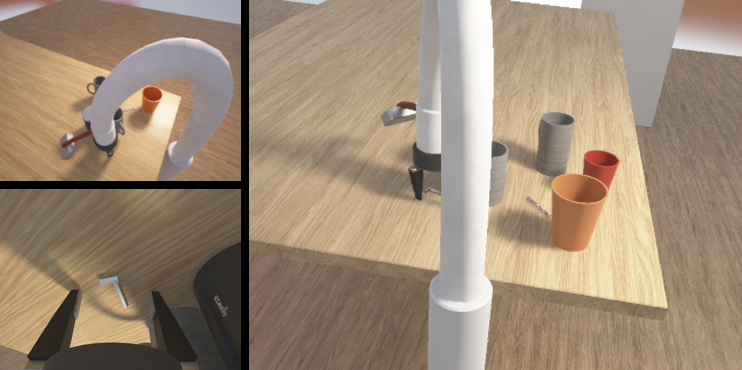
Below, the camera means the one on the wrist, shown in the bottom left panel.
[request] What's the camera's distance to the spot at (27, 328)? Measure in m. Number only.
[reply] 0.200
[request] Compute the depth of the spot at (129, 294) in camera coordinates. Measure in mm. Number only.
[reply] 154
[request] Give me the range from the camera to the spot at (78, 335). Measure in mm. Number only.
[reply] 212
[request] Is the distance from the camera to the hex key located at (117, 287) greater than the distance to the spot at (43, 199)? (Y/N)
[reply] Y
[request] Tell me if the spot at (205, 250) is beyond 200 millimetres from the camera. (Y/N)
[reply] N
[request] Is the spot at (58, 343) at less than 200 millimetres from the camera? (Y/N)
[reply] Y
